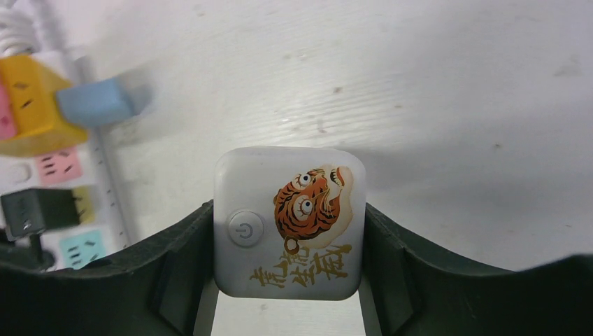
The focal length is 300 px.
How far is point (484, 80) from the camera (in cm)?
18.4
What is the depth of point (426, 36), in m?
0.192
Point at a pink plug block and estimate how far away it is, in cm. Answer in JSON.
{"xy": [58, 164], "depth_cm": 26.2}
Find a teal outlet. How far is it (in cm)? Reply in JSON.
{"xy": [83, 248], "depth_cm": 26.5}
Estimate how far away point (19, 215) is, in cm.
22.0
